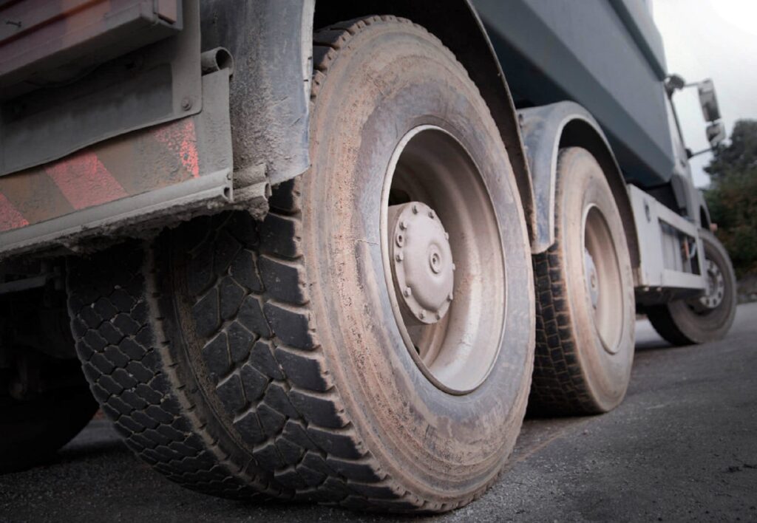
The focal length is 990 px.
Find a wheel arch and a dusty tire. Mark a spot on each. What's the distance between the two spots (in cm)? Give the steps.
Wheel arch: at (544, 165), depth ≈ 309.5 cm
Dusty tire: at (314, 312), depth ≈ 196.4 cm
Gap in the image plane ≈ 75.9 cm
Depth gap = 309.5 − 196.4 = 113.1 cm
Straight-line distance = √(gap in the image plane² + depth gap²) = √(75.9² + 113.1²) = 136.2 cm
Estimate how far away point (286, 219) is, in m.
1.98
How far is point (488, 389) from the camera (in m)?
2.44
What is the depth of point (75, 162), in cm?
193.7
